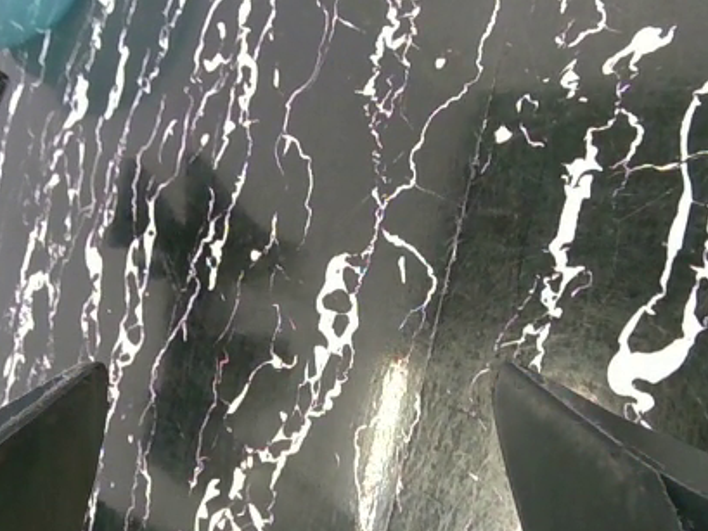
**Question:** Camera distance of pixel (397,187) (m)?
**Answer:** 0.291

**Question:** Compared with pixel (696,521), is pixel (338,104) farther from the camera? (Y/N)
**Answer:** Y

**Question:** What distance is there between pixel (397,187) and pixel (580,246) (m)?
**Answer:** 0.085

**Question:** How much farther than pixel (580,246) is pixel (144,180) from the camera (m)?
**Answer:** 0.183

